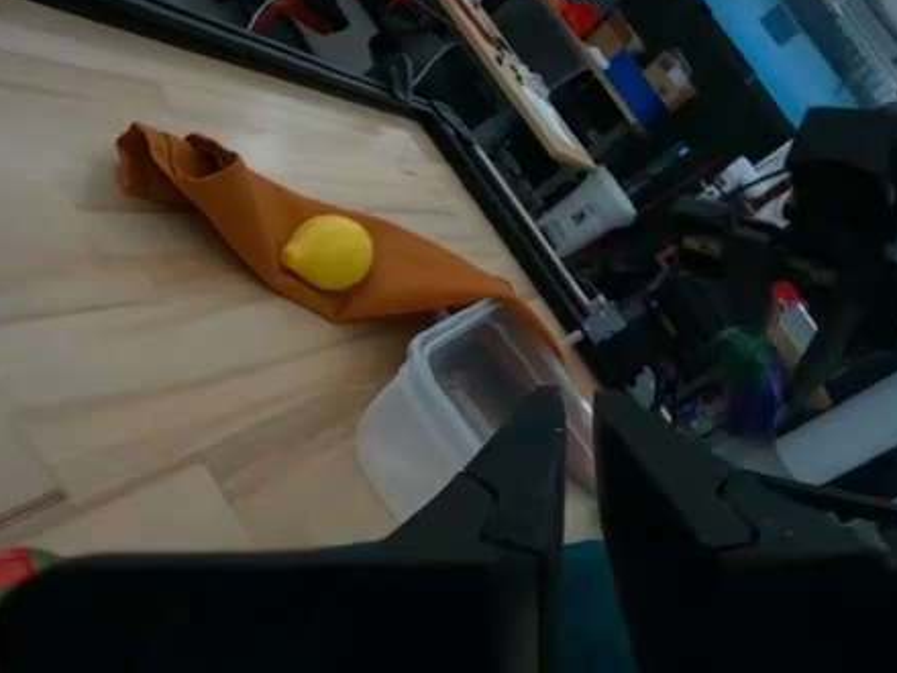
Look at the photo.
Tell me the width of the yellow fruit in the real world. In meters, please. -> 0.046 meters
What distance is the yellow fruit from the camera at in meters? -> 0.367 meters
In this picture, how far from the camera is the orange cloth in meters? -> 0.317 meters
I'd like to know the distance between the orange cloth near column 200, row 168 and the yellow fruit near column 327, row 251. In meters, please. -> 0.077 meters
